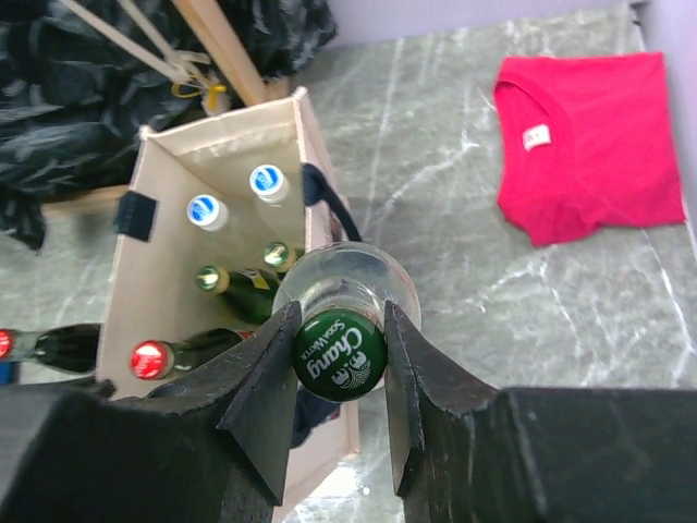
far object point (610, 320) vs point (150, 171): point (610, 320)
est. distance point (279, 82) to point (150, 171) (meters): 0.302
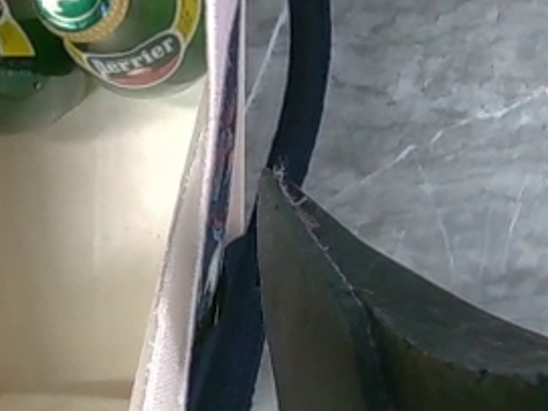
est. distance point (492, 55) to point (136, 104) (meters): 0.180
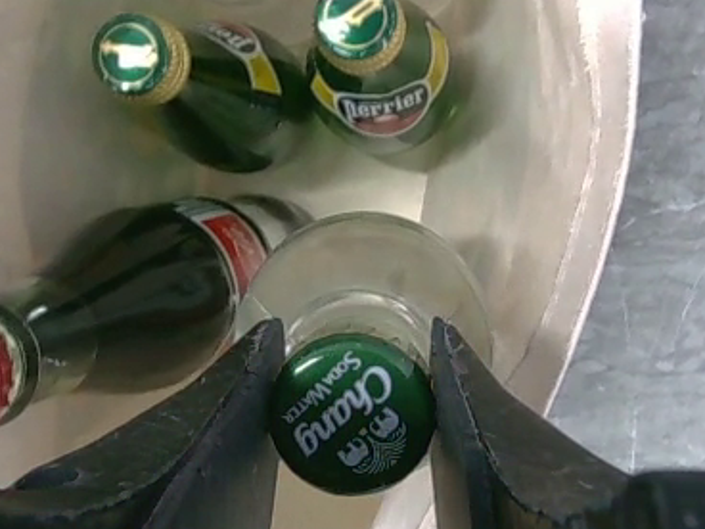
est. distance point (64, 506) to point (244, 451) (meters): 0.051
